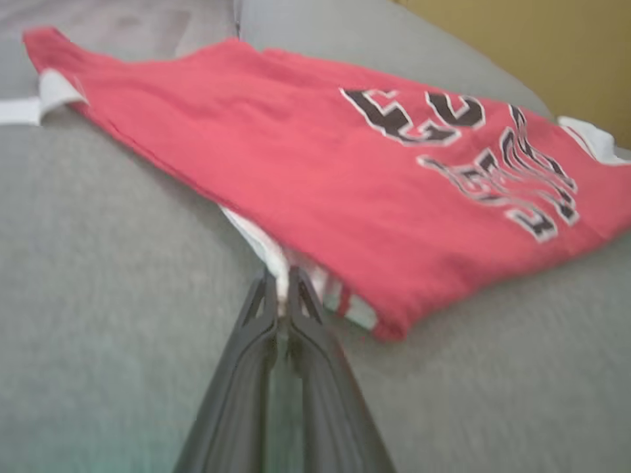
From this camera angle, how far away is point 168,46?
4.475ft

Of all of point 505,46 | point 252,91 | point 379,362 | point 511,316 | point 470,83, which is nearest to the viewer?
point 379,362

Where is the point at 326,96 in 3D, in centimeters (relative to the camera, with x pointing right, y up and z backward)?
(0.7, 9.0, -21.3)

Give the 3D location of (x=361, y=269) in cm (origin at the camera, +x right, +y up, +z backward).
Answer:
(1.6, -1.2, -11.7)

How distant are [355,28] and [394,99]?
1.700ft

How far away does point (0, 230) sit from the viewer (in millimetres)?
107

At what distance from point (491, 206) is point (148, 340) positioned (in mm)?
169

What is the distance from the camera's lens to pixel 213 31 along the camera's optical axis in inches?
65.78

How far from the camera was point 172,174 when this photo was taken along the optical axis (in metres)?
0.149

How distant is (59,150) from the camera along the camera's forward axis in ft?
0.476

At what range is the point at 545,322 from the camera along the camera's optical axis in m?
0.151

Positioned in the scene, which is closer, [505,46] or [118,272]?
[118,272]

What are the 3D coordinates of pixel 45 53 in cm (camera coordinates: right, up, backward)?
(-16.8, 11.5, -18.3)

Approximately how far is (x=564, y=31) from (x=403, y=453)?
2.995ft

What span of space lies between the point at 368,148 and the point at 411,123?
0.053m

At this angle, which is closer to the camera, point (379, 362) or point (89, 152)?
point (379, 362)

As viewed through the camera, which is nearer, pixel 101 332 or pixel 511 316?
pixel 101 332

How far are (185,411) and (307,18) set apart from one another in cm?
75.0

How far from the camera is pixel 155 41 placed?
1.373 meters

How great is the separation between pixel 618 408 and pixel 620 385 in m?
0.012

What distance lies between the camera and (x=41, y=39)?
0.184 meters

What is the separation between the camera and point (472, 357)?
0.127 metres

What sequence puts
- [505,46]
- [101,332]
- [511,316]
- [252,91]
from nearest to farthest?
[101,332], [511,316], [252,91], [505,46]
